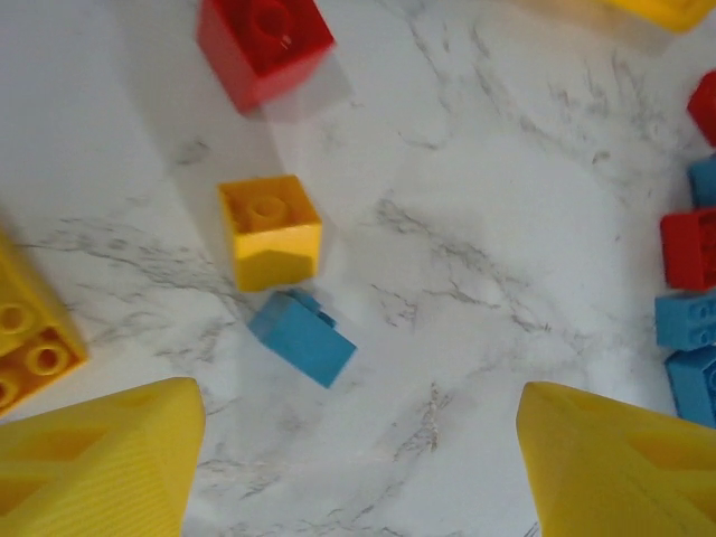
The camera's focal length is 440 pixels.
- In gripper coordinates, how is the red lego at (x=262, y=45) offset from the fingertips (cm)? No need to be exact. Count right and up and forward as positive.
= (-3, +7, +9)
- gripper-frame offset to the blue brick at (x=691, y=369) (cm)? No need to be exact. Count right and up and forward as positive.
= (+20, -12, +14)
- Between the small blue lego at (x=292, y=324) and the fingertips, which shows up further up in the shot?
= The small blue lego at (x=292, y=324)
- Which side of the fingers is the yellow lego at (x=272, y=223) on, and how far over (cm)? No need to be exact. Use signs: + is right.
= -3
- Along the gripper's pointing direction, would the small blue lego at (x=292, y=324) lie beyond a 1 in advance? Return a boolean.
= True
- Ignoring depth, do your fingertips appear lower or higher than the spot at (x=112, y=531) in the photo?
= Higher
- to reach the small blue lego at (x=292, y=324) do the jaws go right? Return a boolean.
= False
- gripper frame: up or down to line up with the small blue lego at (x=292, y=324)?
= down
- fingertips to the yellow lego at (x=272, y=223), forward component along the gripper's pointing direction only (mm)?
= 73
